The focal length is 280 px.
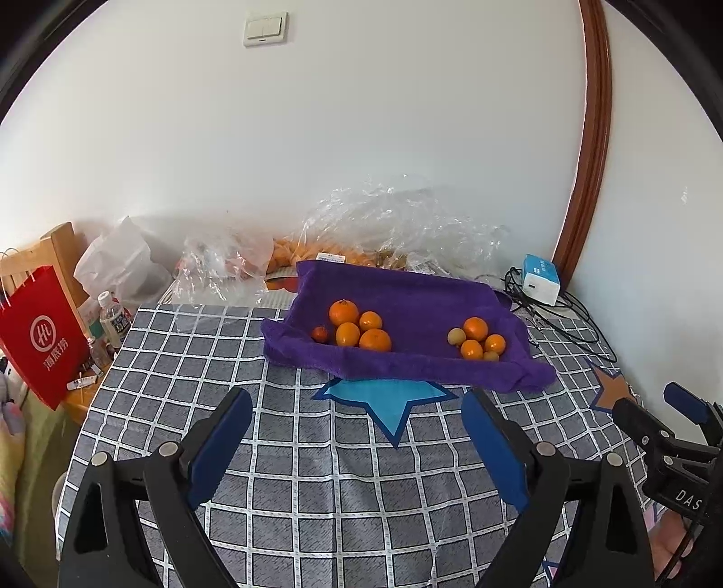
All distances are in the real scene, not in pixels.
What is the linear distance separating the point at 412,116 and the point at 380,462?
1.942 ft

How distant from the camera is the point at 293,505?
20.2cm

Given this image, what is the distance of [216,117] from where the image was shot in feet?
1.368

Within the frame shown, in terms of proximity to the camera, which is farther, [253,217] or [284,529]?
[253,217]

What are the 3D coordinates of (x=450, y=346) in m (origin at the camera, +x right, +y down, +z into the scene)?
(0.136, 0.047, 0.389)

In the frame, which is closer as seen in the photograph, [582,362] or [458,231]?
[582,362]

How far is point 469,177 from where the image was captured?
0.530 m

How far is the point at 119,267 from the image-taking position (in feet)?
1.391

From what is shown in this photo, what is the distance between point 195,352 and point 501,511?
0.419 meters

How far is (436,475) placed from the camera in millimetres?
238

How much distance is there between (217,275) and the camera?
423 millimetres

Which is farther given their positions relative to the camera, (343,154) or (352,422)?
(343,154)

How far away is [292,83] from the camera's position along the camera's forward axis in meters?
0.396

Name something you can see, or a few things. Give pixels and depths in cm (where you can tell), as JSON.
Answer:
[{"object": "small water bottle", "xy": [113, 317]}, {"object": "purple towel", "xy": [407, 290], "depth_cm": 48.8}, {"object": "red paper bag", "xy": [43, 335]}, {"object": "small red fruit", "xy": [320, 334], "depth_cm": 36.4}]

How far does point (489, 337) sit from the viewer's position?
1.244ft

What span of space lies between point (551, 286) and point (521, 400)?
322 mm

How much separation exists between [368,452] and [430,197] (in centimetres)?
50.1

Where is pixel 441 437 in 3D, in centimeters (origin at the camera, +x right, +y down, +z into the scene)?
(9.3, 13.7, 27.6)
